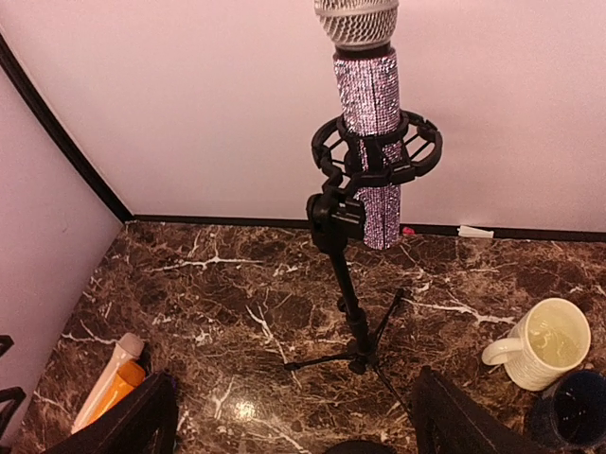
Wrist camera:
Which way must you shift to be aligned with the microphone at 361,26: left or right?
right

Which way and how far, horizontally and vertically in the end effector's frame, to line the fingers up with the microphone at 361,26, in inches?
right 1.4 and up 4.8

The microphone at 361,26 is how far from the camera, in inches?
6.1

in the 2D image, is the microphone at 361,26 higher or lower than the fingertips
higher

